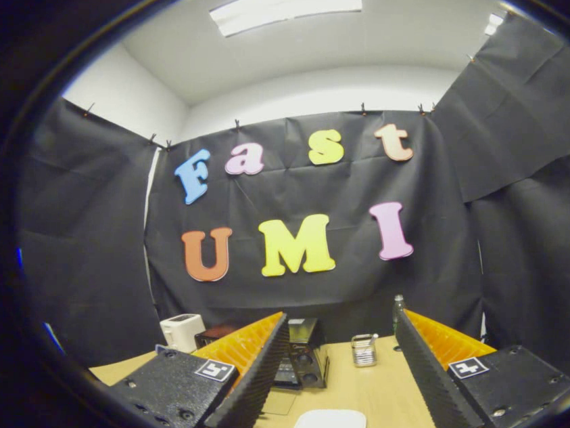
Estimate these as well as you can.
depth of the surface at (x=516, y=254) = 45 cm
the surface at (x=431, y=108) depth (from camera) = 113 cm
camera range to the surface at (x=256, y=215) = 114 cm
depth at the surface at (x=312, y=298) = 91 cm
